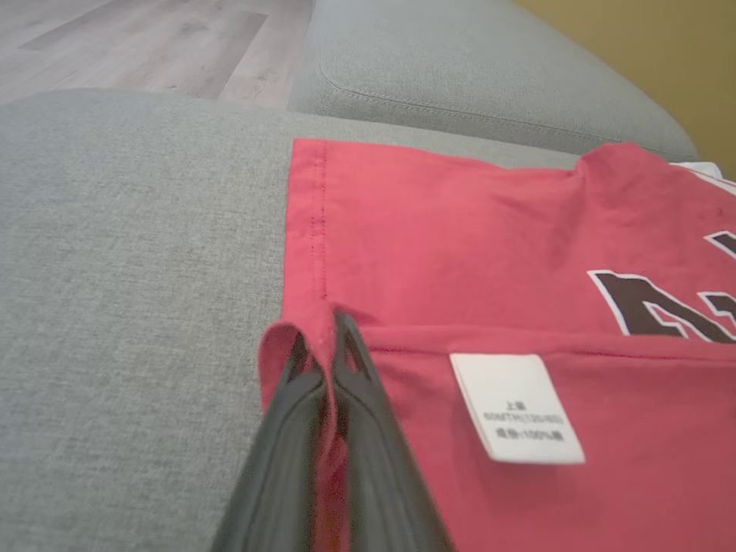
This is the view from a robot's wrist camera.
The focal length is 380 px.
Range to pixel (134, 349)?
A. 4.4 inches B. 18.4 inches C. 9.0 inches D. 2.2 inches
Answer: A
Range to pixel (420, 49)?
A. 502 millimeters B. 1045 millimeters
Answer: A
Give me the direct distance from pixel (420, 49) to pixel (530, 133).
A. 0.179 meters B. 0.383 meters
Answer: A
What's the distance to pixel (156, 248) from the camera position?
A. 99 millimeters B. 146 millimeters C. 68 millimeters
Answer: B
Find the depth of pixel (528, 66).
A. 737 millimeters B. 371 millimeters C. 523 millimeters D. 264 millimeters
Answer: C
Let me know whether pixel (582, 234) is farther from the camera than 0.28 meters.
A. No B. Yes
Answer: A
